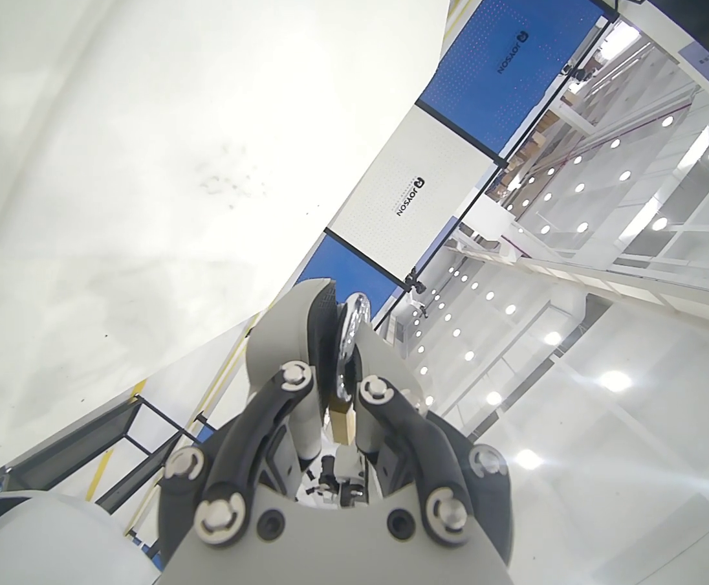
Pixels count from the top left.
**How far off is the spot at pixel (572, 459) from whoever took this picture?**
585.0 cm

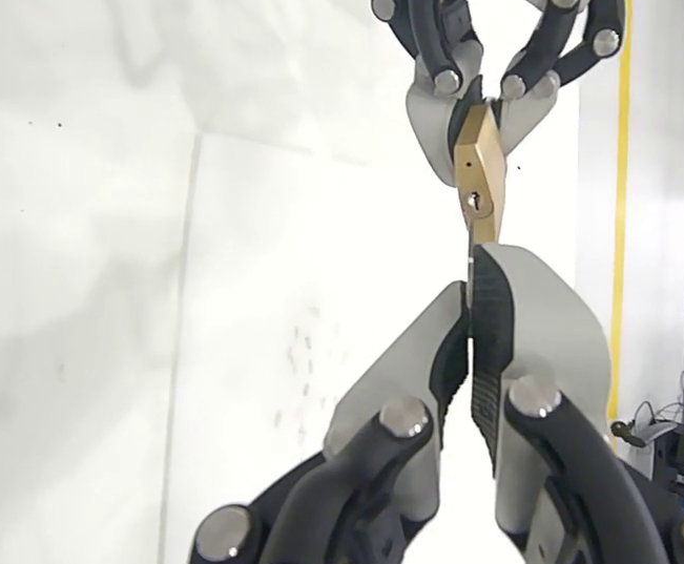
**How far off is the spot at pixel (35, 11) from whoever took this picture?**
23.6 cm

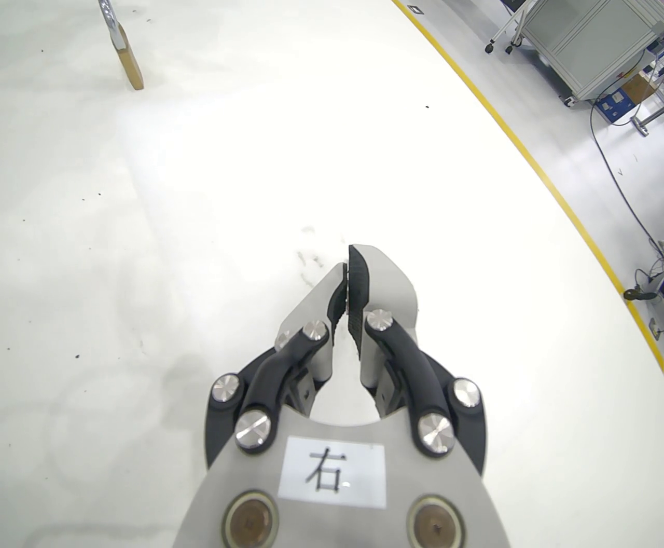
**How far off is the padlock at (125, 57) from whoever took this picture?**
17.4 cm

